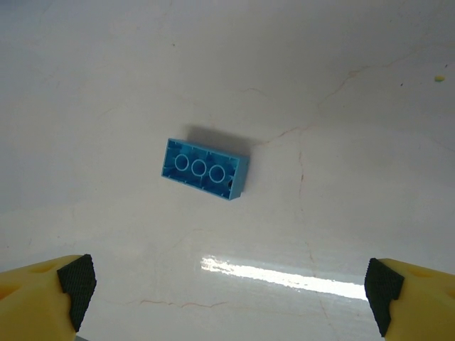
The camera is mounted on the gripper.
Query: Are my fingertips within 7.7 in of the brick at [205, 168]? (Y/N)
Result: Y
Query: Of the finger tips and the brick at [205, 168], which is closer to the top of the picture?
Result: the brick at [205, 168]
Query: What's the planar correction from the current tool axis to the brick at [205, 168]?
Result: left 0.7 in / down 0.9 in
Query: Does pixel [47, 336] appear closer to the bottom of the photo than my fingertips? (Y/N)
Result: Y
